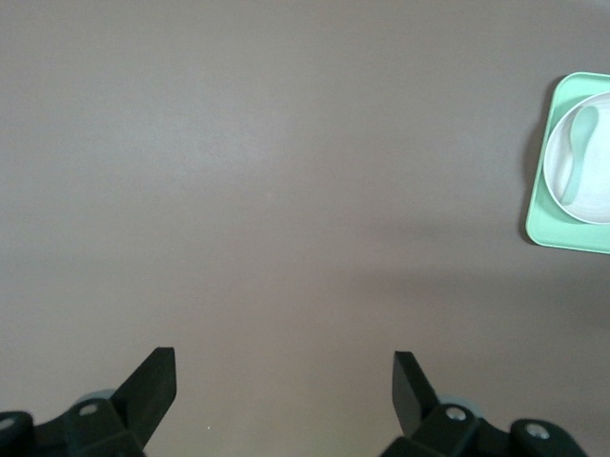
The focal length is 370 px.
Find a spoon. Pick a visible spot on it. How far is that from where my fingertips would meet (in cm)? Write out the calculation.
Where the fingertips would meet: pixel (284, 372), depth ≈ 16.4 cm
Spoon: pixel (585, 121), depth ≈ 54.4 cm
Forward = object depth - fingertip depth = 54.4 - 16.4 = 38.0 cm
Right of the fingertips ≈ 42.3 cm
Down from the fingertips ≈ -22.8 cm
Distance = sqrt(forward^2 + right^2 + down^2) = sqrt(38.0^2 + 42.3^2 + (-22.8)^2) = 61.3 cm
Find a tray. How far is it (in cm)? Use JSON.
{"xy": [549, 228], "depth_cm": 58.4}
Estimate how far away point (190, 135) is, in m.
0.589
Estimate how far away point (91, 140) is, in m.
0.595
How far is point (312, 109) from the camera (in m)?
0.578
